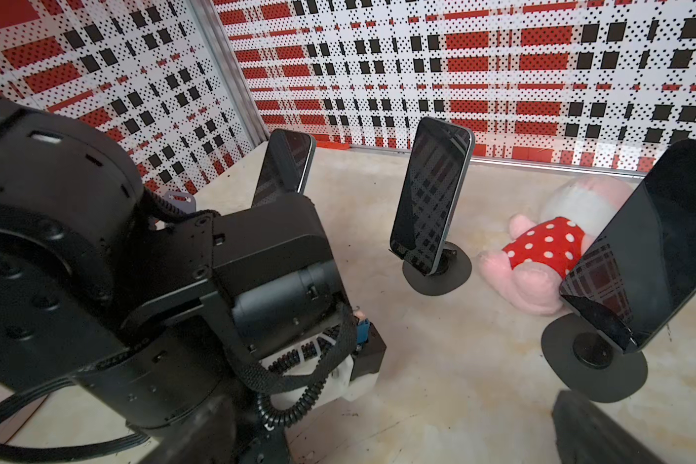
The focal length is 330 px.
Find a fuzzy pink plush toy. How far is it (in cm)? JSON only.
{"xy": [524, 269], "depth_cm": 29.9}
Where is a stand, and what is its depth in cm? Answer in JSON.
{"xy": [603, 373], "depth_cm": 29.5}
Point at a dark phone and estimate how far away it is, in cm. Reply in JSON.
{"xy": [290, 149], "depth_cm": 37.5}
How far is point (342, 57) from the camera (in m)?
0.63
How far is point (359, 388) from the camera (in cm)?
25.5
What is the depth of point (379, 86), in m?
0.64
